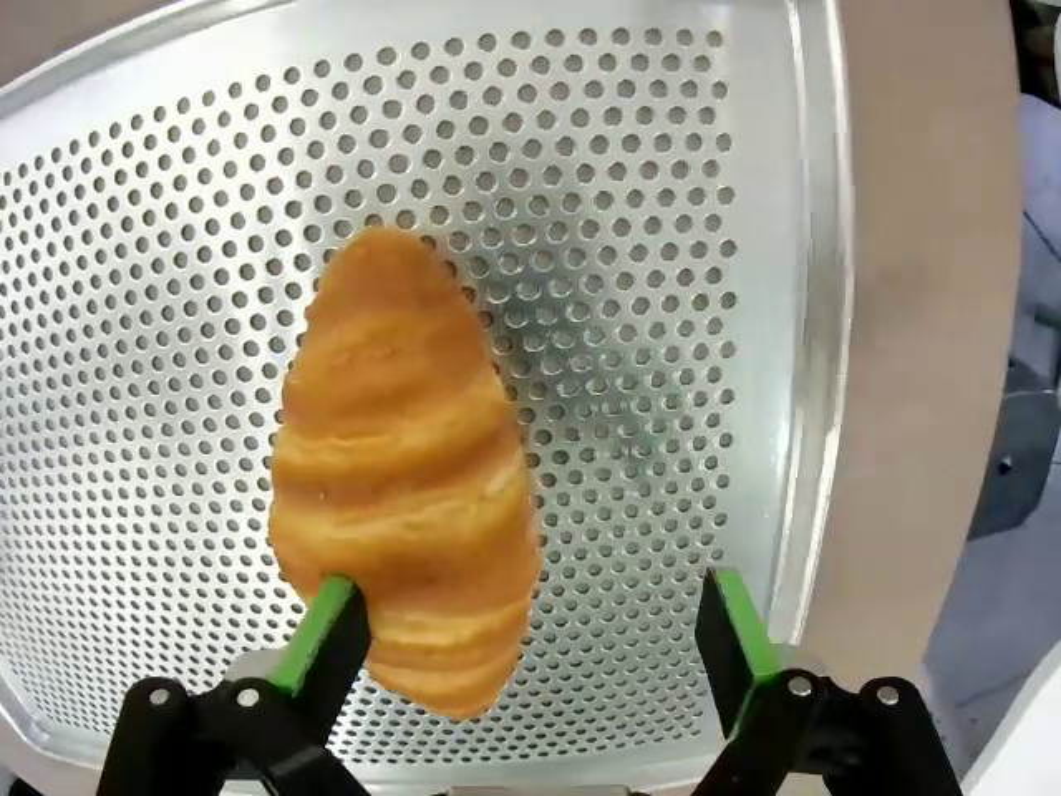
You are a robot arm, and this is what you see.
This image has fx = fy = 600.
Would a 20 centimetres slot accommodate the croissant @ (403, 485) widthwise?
Yep

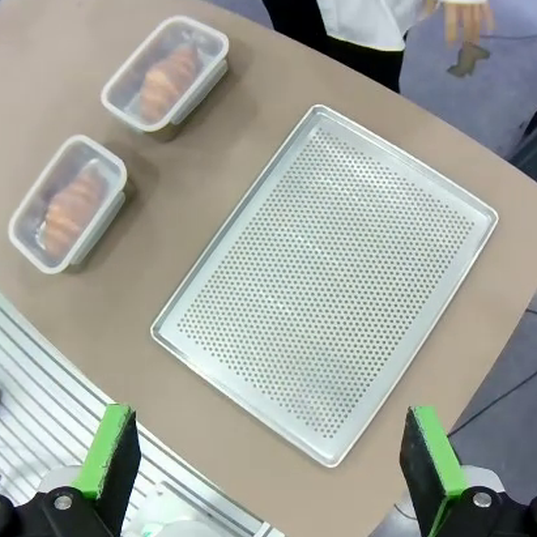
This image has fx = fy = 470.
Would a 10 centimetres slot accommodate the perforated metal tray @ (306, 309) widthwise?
Nope

